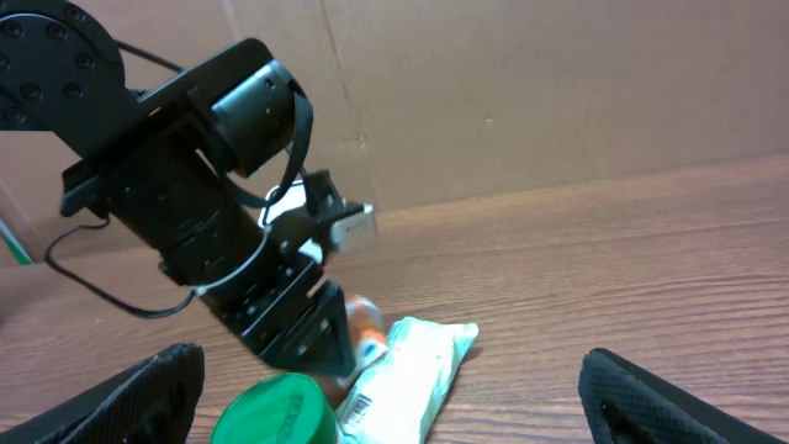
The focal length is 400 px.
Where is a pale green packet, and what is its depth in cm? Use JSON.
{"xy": [387, 412], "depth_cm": 28.2}
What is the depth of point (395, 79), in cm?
56.7
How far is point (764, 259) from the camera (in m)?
0.356
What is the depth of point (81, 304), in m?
0.610
